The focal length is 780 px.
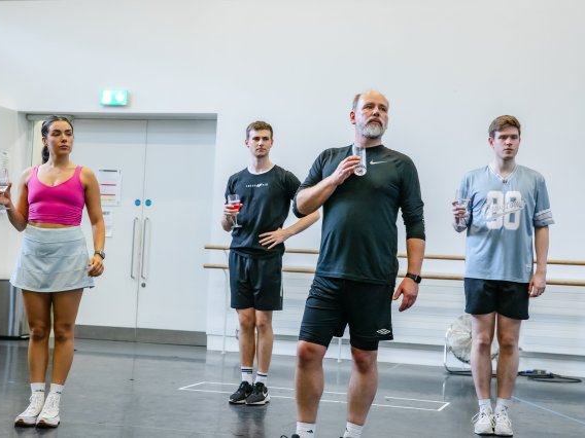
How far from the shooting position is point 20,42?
28.1 feet

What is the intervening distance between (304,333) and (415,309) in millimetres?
4405

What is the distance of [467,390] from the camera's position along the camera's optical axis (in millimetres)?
5855

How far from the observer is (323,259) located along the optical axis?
331 centimetres

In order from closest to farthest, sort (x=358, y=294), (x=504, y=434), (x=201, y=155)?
1. (x=358, y=294)
2. (x=504, y=434)
3. (x=201, y=155)

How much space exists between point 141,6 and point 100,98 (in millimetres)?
1060

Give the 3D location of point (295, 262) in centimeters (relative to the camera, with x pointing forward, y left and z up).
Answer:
(779, -3, -43)

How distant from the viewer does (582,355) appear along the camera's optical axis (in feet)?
23.4

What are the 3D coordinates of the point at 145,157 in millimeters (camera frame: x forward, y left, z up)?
(8453, 1585, 662)

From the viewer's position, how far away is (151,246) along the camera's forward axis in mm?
8398

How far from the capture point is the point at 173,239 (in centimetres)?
835

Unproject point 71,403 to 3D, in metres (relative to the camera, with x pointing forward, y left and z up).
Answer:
(4.49, 1.27, -1.06)

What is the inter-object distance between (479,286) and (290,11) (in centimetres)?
460

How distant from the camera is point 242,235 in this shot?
491 centimetres

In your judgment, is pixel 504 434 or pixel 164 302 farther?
pixel 164 302

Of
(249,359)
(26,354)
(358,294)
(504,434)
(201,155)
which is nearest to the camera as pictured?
(358,294)

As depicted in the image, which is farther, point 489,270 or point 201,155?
point 201,155

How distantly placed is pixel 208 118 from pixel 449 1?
2.71 m

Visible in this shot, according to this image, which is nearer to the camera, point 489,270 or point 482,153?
point 489,270

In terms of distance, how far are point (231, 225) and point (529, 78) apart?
387 centimetres

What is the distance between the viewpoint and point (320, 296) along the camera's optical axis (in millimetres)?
3284

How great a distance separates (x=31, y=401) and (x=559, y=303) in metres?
5.04

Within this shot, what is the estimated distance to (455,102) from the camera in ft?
24.7
